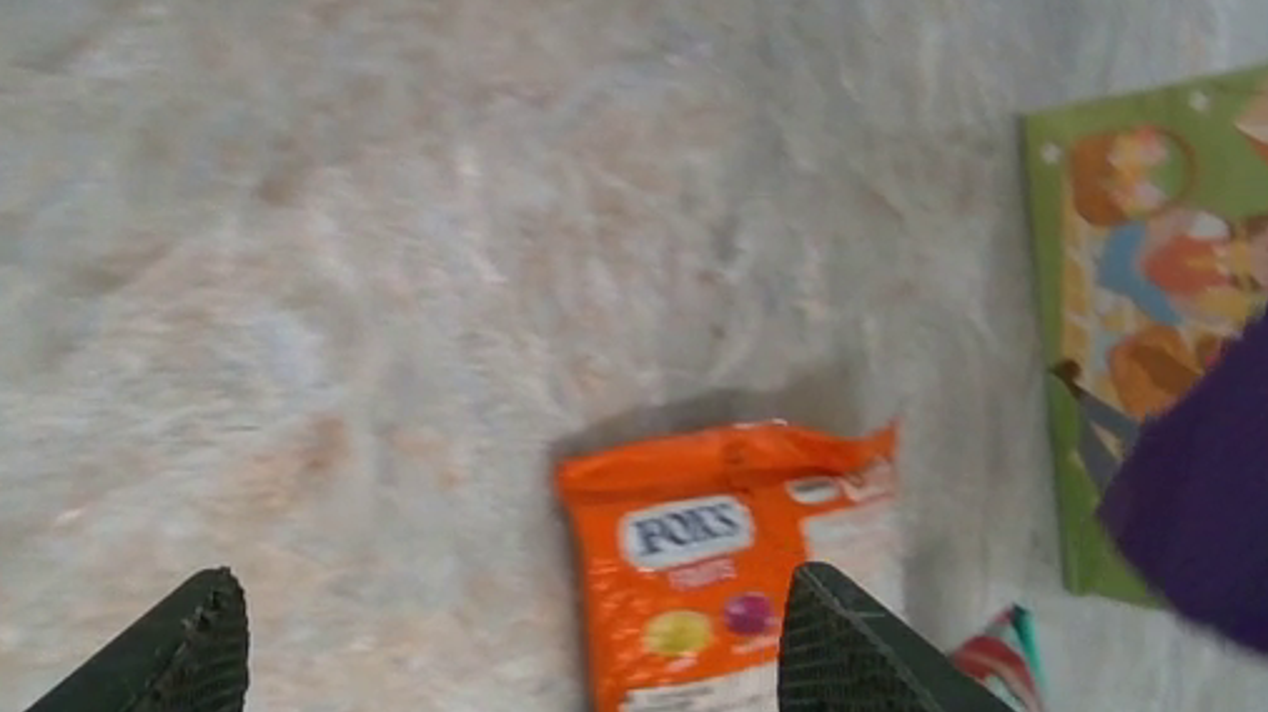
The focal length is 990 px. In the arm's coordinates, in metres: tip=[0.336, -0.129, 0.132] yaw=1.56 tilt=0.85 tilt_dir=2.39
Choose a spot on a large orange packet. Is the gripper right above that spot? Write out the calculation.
Large orange packet: at (695, 525)
Spot straight below the gripper: (126, 504)
Offset right in the image: about 0.144 m
Offset up in the image: about -0.014 m
Image right, in the arm's axes = (cos(yaw), sin(yaw)) = (cos(1.56), sin(1.56)) = (0.011, 1.000)
Image up, in the arm's axes = (-sin(yaw), cos(yaw)) = (-1.000, 0.011)
Move = offset right * image right + offset up * image up = 0.144 * (0.011, 1.000) + (-0.014) * (-1.000, 0.011) = (0.016, 0.144) m
Target = tip + move = (0.336, -0.129) + (0.016, 0.144) = (0.352, 0.015) m
Length of the move = sqrt(0.016^2 + 0.144^2) = 0.145 m
Lined up (within 0.02 m)? 0.145 >= 0.02, so no
